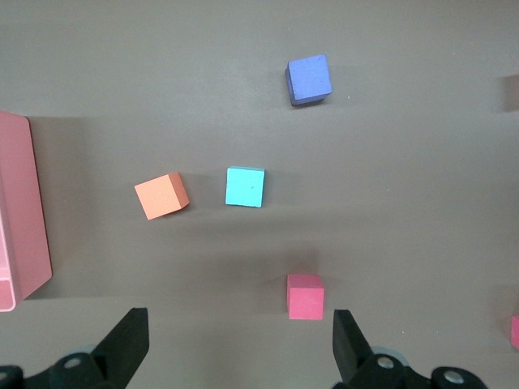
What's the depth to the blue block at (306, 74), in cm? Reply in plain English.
Estimated at 47.6 cm.
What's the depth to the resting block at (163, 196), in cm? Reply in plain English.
Estimated at 50.6 cm.
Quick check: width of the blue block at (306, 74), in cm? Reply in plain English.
Looks like 6.4 cm.
